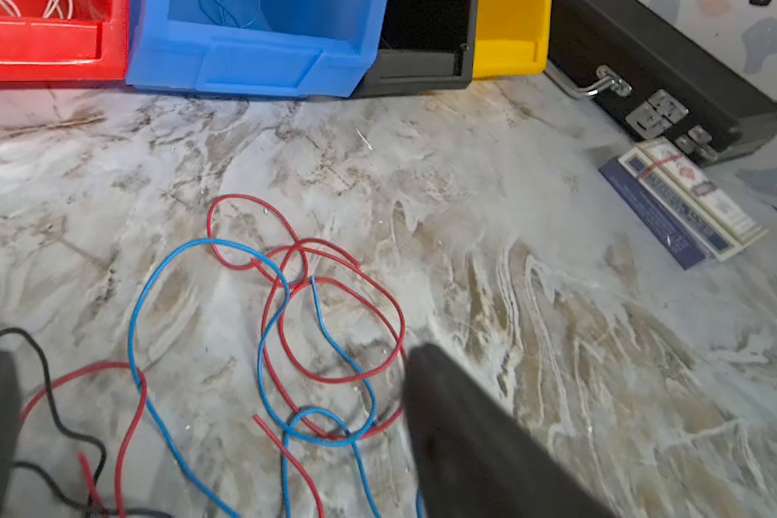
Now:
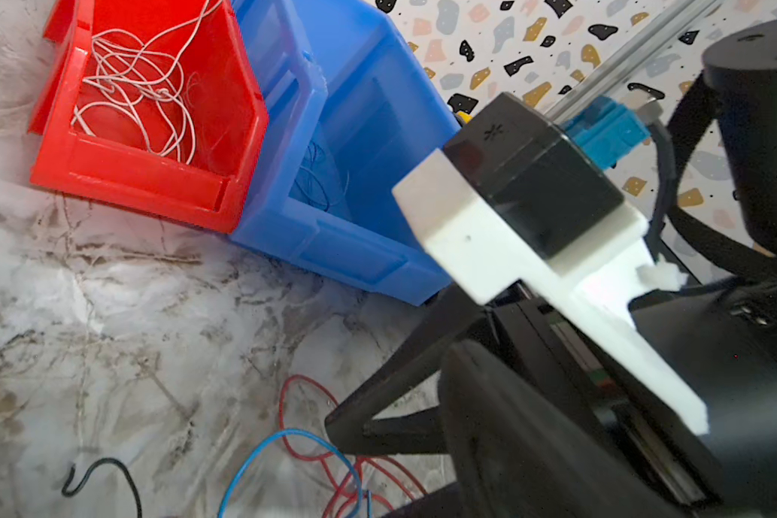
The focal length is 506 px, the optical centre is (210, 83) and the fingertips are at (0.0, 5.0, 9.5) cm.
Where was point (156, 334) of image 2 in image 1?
[59, 199]
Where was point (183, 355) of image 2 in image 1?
[94, 211]
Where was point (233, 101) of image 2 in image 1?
out of view
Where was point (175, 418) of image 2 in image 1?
[92, 271]
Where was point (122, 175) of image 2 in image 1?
out of view
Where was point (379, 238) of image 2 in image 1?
[286, 37]
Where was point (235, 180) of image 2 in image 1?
[111, 20]
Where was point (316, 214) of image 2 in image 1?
[209, 31]
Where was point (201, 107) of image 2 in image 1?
out of view
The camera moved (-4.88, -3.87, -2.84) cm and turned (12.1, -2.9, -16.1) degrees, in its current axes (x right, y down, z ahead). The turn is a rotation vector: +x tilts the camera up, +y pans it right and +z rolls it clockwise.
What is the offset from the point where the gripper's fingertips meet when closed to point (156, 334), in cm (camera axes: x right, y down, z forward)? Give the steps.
Match in image 1: (59, 199)
Lens distortion: small
With the camera's turn undone = (59, 199) rotated by (-12.1, 2.9, 16.1) degrees = (35, 268)
Parallax in x = 35 − 156 = -121 px
Pixels from centre = 35 − 210 = -175 px
Depth = (focal length × move right − pixels from centre × move ahead) ÷ parallax = (506 × (-4.88) − (-175) × (-2.84)) ÷ (-121) = (-2469.28 − 497) ÷ (-121) = -2966.28 ÷ (-121) = 24.5 cm
Right of the camera ≈ -2.6 cm
Down from the camera ≈ 11.3 cm
Offset = (right, down, depth) − fingertips = (-2.6, 11.3, 24.5) − (0.0, 5.0, 9.5) = (-2.6, 6.3, 15.0) cm
Between the fingers? no
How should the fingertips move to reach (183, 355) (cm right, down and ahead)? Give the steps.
Match in image 1: (94, 211)
Lens distortion: small
With the camera's turn undone = (94, 211) rotated by (-12.1, 2.9, 16.1) degrees = (65, 292)
Parallax in x = 65 − 183 = -118 px
Pixels from centre = 65 − 210 = -145 px
Depth = (focal length × move right − pixels from centre × move ahead) ÷ parallax = (506 × (-4.88) − (-145) × (-2.84)) ÷ (-118) = (-2469.28 − 411.8) ÷ (-118) = -2881.08 ÷ (-118) = 24.4 cm
Right of the camera ≈ -1.3 cm
Down from the camera ≈ 12.3 cm
Offset = (right, down, depth) − fingertips = (-1.3, 12.3, 24.4) − (0.0, 5.0, 9.5) = (-1.3, 7.3, 14.9) cm
Between the fingers? no
